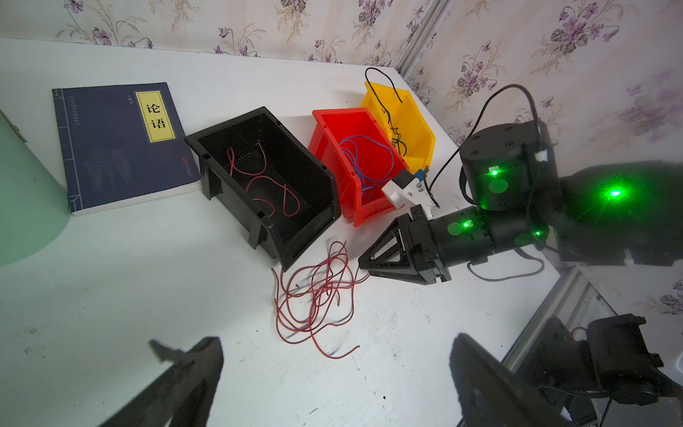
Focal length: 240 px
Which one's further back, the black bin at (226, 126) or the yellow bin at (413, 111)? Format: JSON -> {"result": "yellow bin"}
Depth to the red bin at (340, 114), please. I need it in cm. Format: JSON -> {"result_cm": 41.2}
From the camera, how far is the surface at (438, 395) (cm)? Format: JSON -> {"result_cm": 31.9}
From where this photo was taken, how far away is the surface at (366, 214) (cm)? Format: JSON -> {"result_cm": 37.3}
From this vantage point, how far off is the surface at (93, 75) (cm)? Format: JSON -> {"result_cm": 35.3}
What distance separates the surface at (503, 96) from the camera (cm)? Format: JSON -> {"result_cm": 64.9}
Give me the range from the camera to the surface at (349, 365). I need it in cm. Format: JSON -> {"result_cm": 29.5}
